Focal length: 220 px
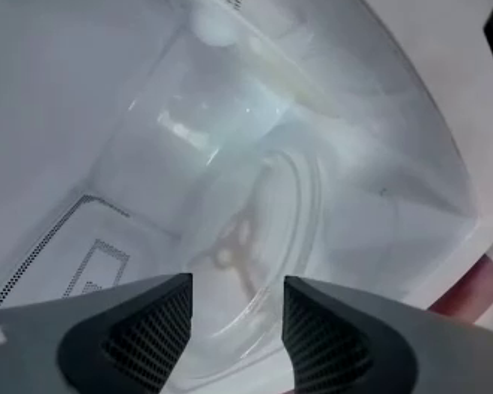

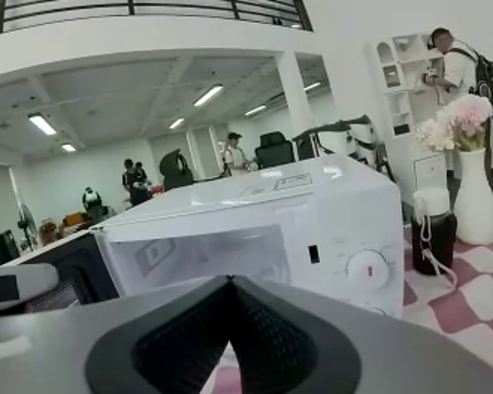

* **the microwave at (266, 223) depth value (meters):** 0.258
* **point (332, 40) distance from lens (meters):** 2.711
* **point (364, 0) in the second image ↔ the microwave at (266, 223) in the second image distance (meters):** 3.388
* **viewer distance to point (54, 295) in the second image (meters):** 0.265
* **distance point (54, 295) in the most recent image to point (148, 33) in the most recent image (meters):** 2.715
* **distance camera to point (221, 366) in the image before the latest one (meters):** 0.164
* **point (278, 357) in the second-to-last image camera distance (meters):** 0.138
